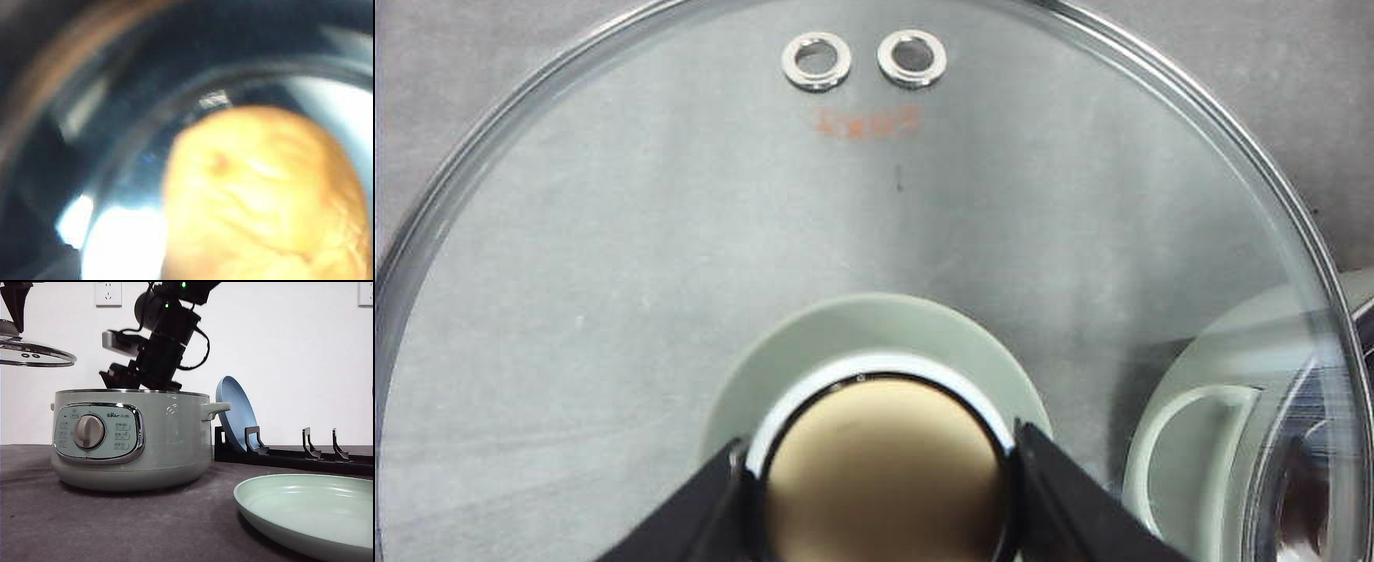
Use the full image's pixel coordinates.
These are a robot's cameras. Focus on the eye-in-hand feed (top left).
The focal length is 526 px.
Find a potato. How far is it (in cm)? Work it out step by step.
Pixel: (264, 273)
Edges: (164, 260), (372, 260)
Apparent size = 372 - 164 = 208 px
Physical size ≈ 4.2 cm
Depth = focal length * physical size / apparent size = 526 * 4.2 / 208 = 10.6 cm
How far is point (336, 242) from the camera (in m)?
0.105
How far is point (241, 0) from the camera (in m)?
0.147
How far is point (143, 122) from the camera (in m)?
0.166
